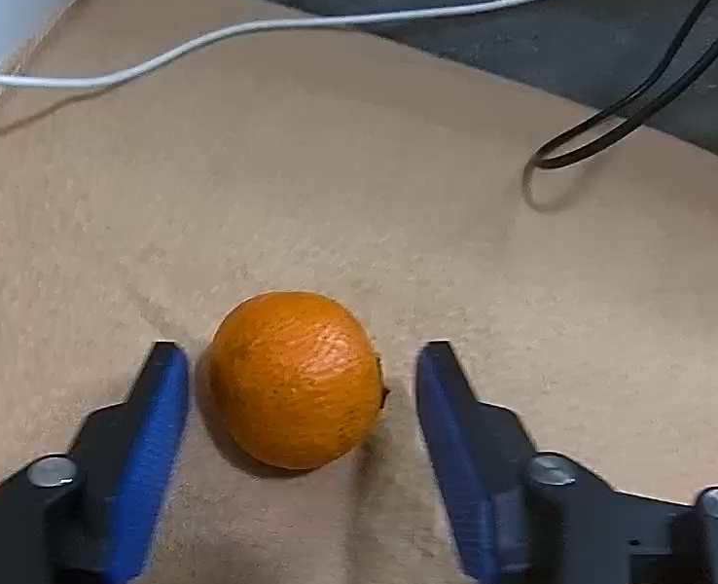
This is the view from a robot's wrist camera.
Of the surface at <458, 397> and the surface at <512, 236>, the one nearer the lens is the surface at <458, 397>.
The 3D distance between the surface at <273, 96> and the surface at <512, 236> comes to 8.9 centimetres.
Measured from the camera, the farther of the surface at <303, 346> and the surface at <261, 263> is the surface at <261, 263>.
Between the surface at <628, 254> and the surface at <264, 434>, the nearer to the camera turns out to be the surface at <264, 434>.
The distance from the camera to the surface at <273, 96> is 18.7 centimetres.
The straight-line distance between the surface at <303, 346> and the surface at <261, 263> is 4.8 centimetres.
